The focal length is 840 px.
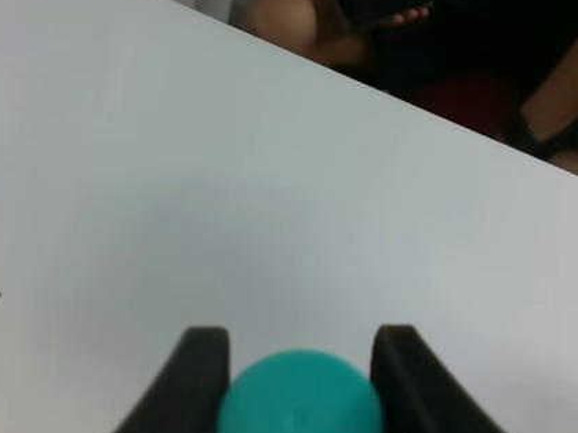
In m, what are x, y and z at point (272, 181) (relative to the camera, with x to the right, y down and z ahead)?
(-0.010, -0.020, 0.484)

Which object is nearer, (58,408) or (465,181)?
(58,408)

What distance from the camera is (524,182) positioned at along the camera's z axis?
20.88 inches

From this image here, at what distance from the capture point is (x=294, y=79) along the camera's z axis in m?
0.55

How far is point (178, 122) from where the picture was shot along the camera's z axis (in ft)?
1.64

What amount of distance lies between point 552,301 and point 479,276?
41mm

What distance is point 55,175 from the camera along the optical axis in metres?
0.45

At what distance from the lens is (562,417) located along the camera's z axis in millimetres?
417

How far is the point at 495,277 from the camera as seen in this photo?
0.47 m

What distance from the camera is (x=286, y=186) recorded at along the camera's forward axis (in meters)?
0.48

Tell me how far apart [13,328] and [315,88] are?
26.0 centimetres

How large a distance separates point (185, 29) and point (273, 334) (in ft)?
0.82

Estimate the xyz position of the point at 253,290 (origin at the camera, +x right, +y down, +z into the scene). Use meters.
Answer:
(-0.018, 0.037, 0.427)

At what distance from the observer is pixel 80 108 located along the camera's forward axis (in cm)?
49.1

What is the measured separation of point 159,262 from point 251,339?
63 millimetres

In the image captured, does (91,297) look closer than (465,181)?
Yes

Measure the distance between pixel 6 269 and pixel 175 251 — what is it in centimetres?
8.3

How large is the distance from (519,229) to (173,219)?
20.4 centimetres

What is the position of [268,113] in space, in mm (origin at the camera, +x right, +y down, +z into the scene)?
(-13, -65, 524)

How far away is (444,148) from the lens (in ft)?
1.76
